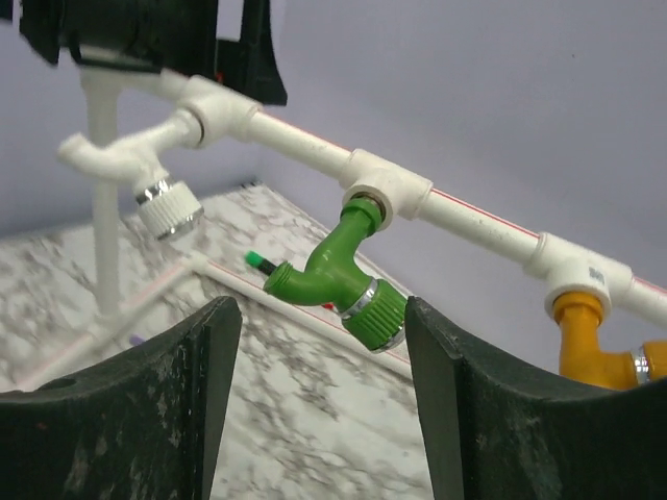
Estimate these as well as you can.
In camera coordinates, the point at (212, 353) has a depth of 115mm.
Ranking the point at (71, 133) and the point at (384, 477) by depth, the farther comes out as the point at (71, 133).
As for the point at (19, 261) and the point at (445, 367), the farther away is the point at (19, 261).
The point at (71, 133) and the point at (445, 367) are 776mm apart.
The straight-line distance between the point at (384, 477) and the point at (19, 261) is 622mm.
The depth of the point at (467, 67) is 638mm.
Measured in 3D, the distance from the point at (343, 419) to the point at (467, 67) is 565mm.
